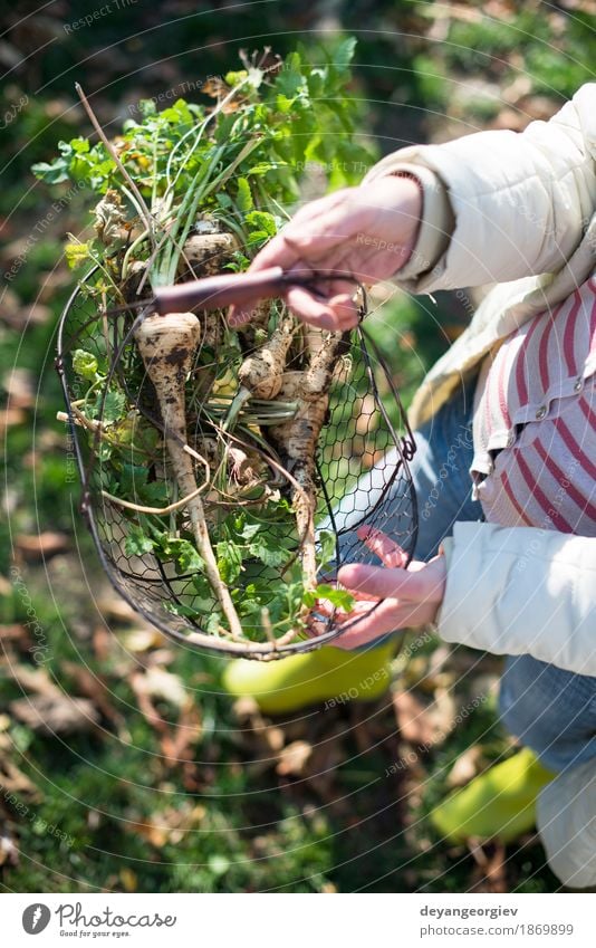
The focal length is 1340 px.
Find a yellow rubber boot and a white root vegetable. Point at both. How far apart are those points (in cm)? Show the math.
Yellow rubber boot: at (311, 678), depth ≈ 150.5 cm
White root vegetable: at (169, 389), depth ≈ 101.6 cm
Offset across the image ≈ 31.4 cm
Depth offset = 150.5 - 101.6 = 48.9 cm
Distance = sqrt(offset across the image^2 + depth offset^2) = sqrt(31.4^2 + 48.9^2) = 58.1 cm
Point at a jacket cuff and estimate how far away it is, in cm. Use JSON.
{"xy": [429, 217], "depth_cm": 96.0}
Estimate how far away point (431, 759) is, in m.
1.53
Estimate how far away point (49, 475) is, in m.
1.65
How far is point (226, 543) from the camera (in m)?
1.03
